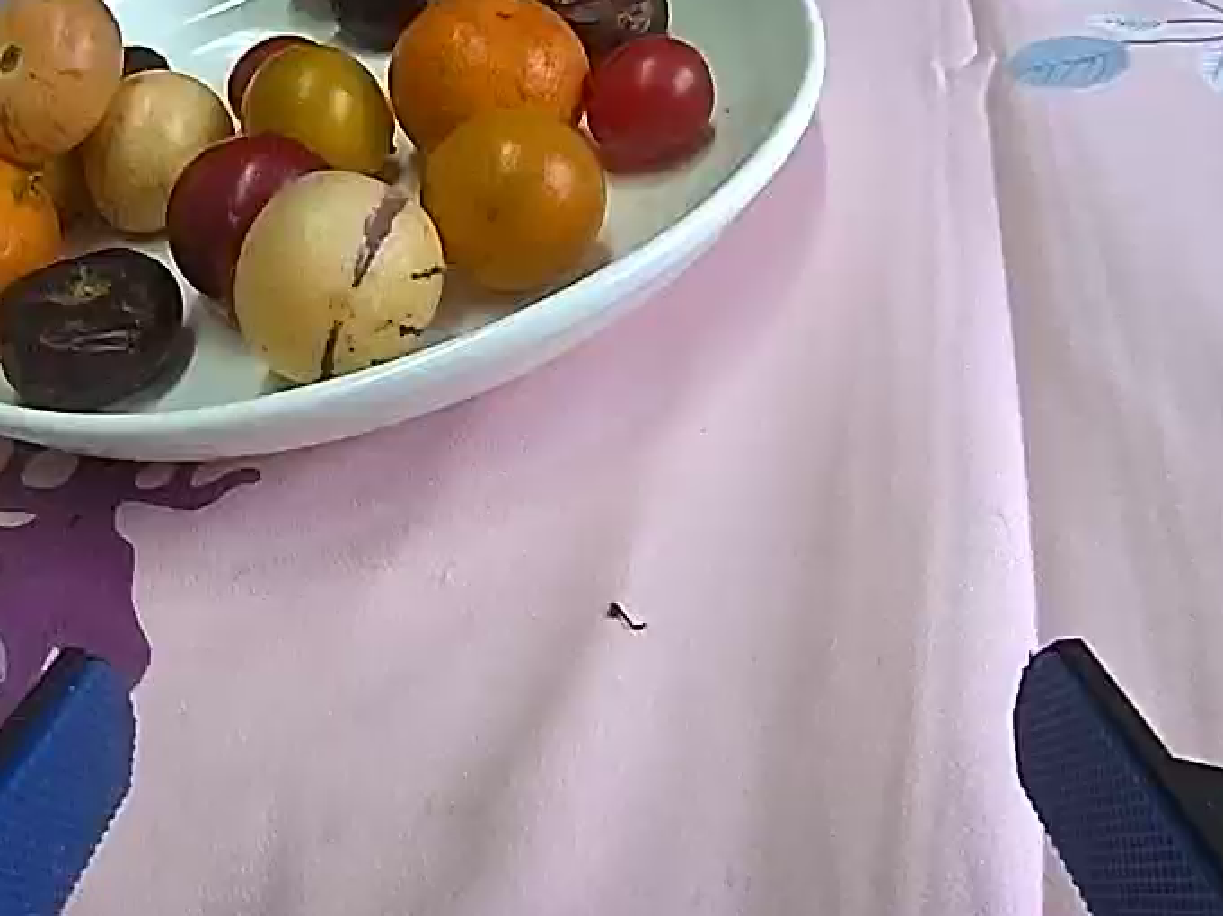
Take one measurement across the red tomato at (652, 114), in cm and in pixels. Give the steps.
Actual size ~ 3.0 cm
Edges: (628, 40), (669, 163)
Size in pixels = sqrt((669 - 628)**2 + (163 - 40)**2) = 130 px
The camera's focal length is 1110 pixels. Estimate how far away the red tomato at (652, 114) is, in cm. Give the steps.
Depth = focal length * actual size / size in pixels = 1110 * 3.0 / 130 = 25.6 cm
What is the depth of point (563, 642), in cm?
18.1
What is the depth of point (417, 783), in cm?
16.5
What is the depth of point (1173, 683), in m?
0.154
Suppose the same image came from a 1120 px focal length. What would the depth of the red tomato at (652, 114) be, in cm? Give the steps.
Depth = focal length * actual size / size in pixels = 1120 * 3.0 / 130 = 25.8 cm
